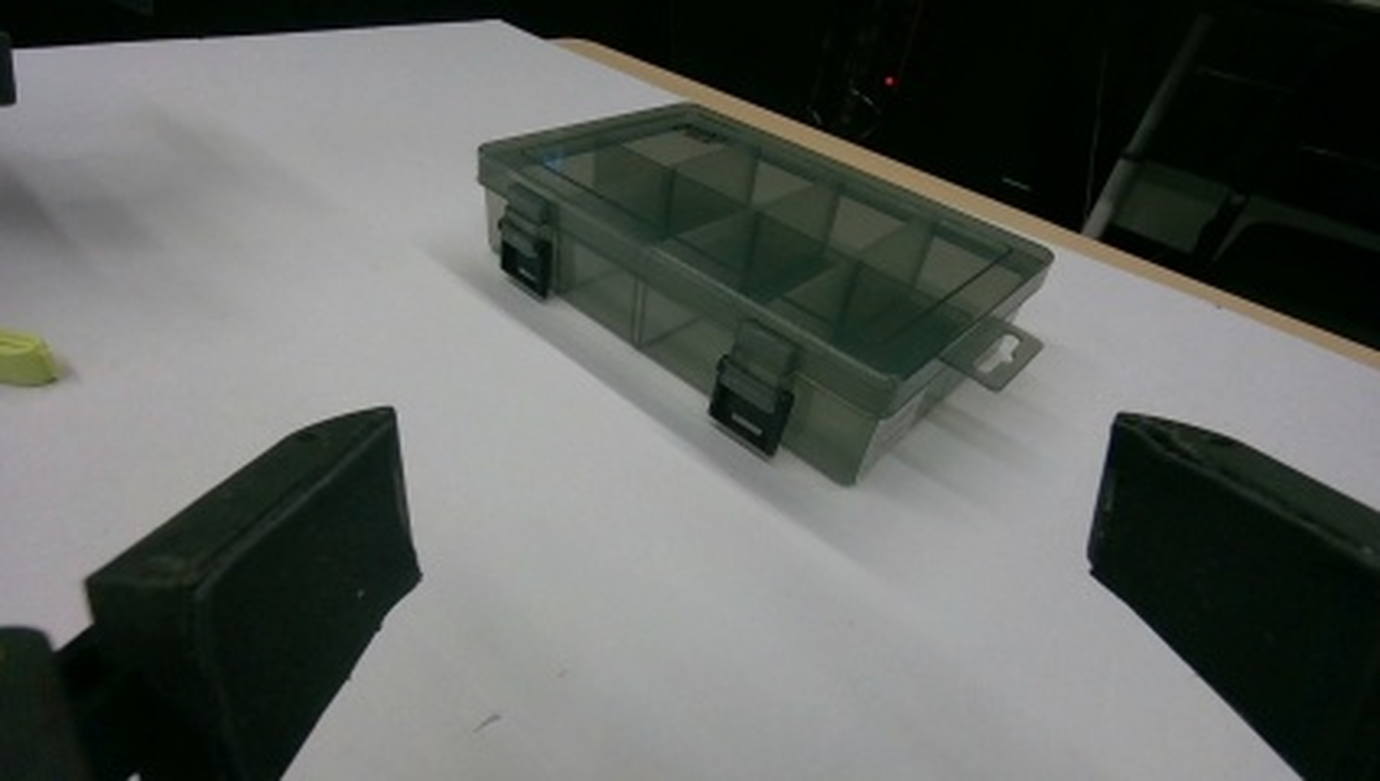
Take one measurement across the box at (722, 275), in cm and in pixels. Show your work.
Real span ~ 21.3 cm
Endpoints: (479, 176), (997, 388)
Span in the image = sqrt((997 - 479)**2 + (388 - 176)**2) = 560 px
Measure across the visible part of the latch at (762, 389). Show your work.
Real span ~ 2.7 cm
Endpoints: (717, 367), (792, 405)
Span in the image = sqrt((792 - 717)**2 + (405 - 367)**2) = 84 px
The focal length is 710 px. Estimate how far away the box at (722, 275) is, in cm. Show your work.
Distance = focal length * real span / span in the image = 710 * 21.3 / 560 = 27.0 cm
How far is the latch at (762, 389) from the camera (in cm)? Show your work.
Distance = focal length * real span / span in the image = 710 * 2.7 / 84 = 22.8 cm
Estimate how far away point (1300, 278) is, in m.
0.980
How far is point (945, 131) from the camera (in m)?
1.867
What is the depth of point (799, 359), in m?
0.214
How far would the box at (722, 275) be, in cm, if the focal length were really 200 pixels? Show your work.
Distance = focal length * real span / span in the image = 200 * 21.3 / 560 = 7.6 cm
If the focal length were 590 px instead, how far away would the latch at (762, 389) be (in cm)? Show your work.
Distance = focal length * real span / span in the image = 590 * 2.7 / 84 = 19.0 cm
